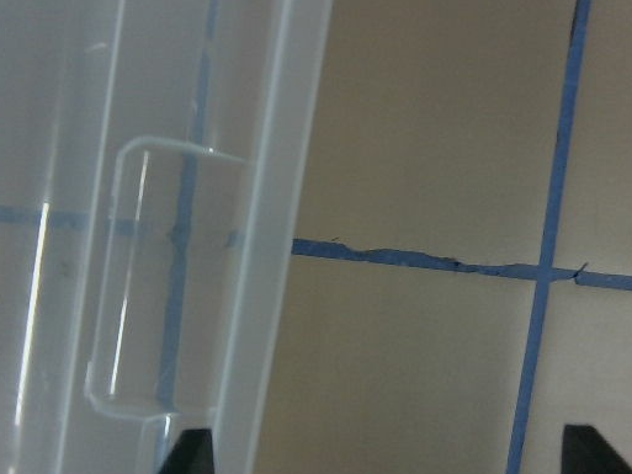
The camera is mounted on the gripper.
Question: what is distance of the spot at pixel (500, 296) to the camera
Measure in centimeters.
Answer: 38 cm.

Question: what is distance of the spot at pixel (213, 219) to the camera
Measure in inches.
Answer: 14 in.

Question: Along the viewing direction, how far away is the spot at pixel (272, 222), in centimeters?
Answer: 36 cm.

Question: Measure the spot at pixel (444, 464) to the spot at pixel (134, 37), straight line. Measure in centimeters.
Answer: 34 cm.

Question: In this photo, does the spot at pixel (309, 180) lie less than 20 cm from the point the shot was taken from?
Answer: No.

